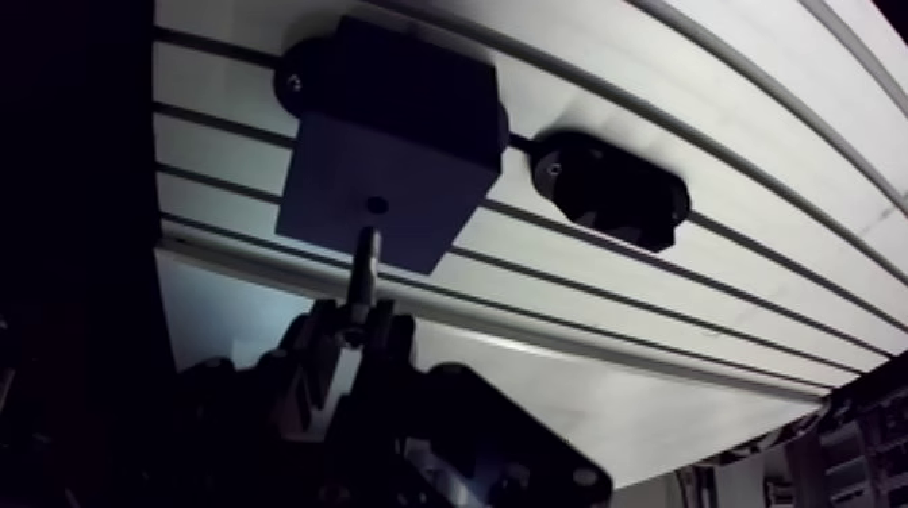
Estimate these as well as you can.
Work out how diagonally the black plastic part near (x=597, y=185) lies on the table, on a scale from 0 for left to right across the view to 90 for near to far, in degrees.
8°
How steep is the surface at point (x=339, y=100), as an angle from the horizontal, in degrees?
90°
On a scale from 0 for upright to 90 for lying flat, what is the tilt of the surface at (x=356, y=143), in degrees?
89°
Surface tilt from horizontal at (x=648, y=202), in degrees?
75°
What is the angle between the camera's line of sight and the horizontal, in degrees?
37°
